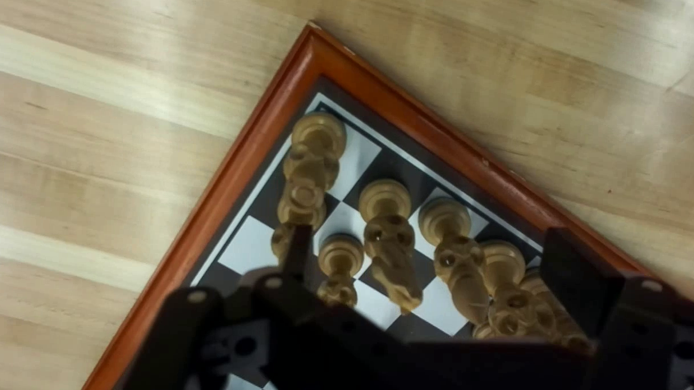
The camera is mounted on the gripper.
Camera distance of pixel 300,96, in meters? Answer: 0.224 meters
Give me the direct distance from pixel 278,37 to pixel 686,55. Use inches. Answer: 8.8 inches
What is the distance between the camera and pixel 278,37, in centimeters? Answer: 22.9 centimeters
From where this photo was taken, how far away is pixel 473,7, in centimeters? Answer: 22.0 centimeters
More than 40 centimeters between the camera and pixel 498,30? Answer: Nope
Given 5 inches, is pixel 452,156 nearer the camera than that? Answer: Nope
